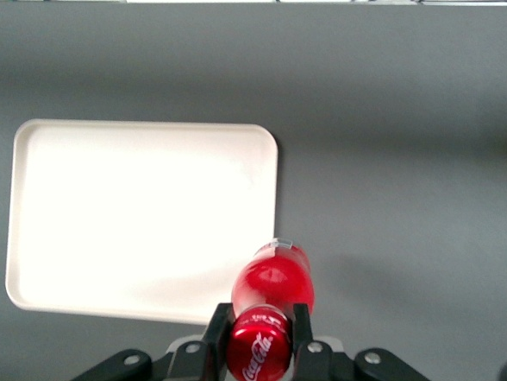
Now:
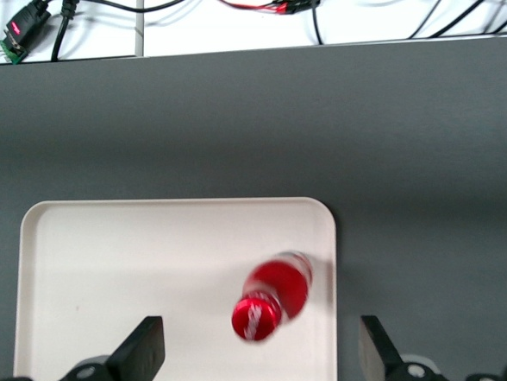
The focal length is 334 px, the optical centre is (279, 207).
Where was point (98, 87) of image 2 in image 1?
[85, 26]
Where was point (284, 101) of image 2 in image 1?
[242, 46]
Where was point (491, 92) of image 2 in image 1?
[411, 47]
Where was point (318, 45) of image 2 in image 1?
[273, 0]
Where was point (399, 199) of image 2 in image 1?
[331, 130]
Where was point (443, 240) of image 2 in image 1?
[364, 165]
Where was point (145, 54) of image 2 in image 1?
[126, 0]
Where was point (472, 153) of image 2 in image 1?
[392, 95]
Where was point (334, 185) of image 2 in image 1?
[279, 117]
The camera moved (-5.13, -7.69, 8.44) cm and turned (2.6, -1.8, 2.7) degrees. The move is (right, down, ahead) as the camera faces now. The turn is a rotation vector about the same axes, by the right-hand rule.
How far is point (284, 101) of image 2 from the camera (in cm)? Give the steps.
In image 1: (242, 46)
Lens distortion: small
Without the rotation = (242, 46) rotated by (-2.6, 1.8, -2.7) degrees = (246, 66)
Disparity in x = 246 - 284 = -38 px
Pixels from centre = 246 - 279 = -33 px
Depth = (focal length * move right - pixels from centre * move ahead) / disparity = (334 * (-5.13) - (-33) * 8.44) / (-38) = (-1713.42 - (-278.52)) / (-38) = -1434.9 / (-38) = 37.8 cm
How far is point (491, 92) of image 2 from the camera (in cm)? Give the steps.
In image 1: (411, 47)
Lens distortion: small
Without the rotation = (411, 47) rotated by (-2.6, 1.8, -2.7) degrees = (413, 57)
Disparity in x = 413 - 491 = -78 px
Pixels from centre = 413 - 279 = 134 px
Depth = (focal length * move right - pixels from centre * move ahead) / disparity = (334 * (-5.13) - 134 * 8.44) / (-78) = (-1713.42 - 1130.96) / (-78) = -2844.38 / (-78) = 36.5 cm
